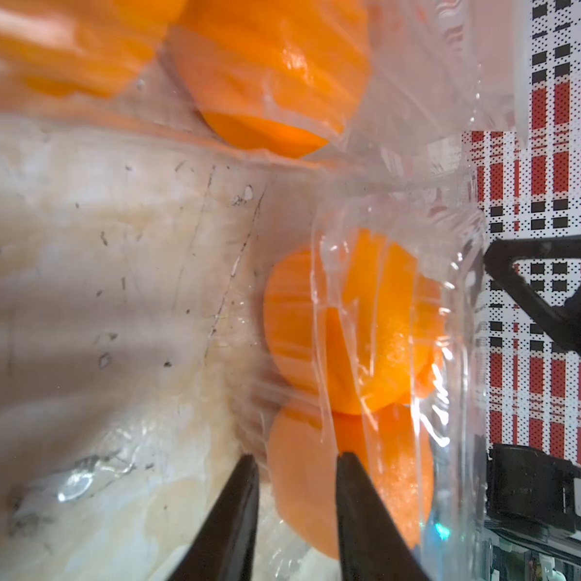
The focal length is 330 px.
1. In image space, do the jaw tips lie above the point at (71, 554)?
yes
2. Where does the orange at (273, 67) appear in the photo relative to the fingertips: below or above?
above
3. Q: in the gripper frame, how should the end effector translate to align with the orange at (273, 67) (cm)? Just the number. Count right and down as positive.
-0.7, -9.9
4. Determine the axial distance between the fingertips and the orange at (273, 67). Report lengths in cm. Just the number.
5.2
